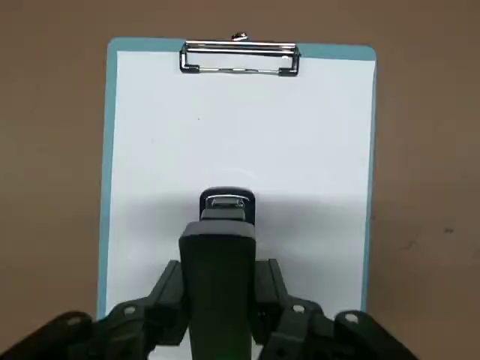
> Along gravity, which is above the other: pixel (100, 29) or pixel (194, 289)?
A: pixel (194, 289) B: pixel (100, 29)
A
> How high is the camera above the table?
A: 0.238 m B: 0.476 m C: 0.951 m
A
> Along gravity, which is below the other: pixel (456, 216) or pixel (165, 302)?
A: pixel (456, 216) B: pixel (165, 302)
A
